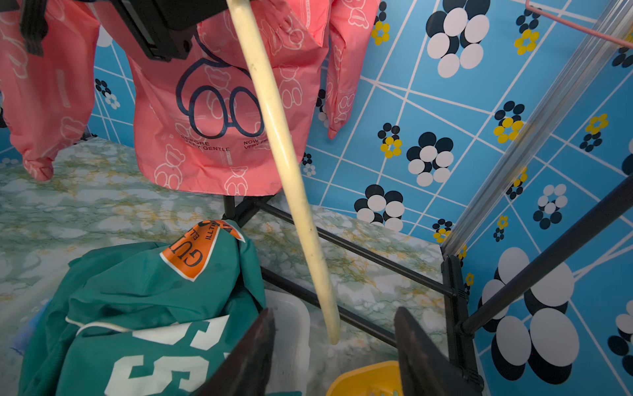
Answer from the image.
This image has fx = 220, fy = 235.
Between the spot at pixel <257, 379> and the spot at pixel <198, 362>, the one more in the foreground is the spot at pixel <257, 379>.
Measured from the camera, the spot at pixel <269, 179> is 40.2 cm away.
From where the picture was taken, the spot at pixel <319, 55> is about 31.2 cm away.
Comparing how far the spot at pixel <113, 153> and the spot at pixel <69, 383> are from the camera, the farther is the spot at pixel <113, 153>.
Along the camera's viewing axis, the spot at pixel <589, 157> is 37.5 cm out.
